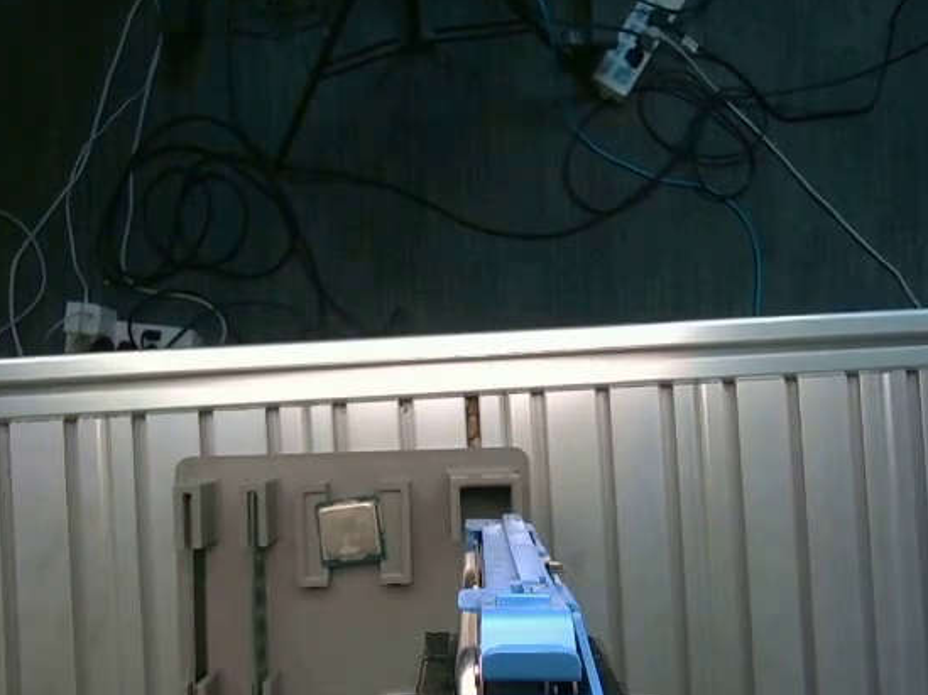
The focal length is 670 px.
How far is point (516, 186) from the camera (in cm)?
125.3
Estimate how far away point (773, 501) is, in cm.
41.2
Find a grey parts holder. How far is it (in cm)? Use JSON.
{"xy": [284, 626], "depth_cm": 38.8}
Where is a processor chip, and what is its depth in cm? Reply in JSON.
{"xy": [349, 523], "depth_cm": 38.0}
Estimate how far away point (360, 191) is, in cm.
123.7
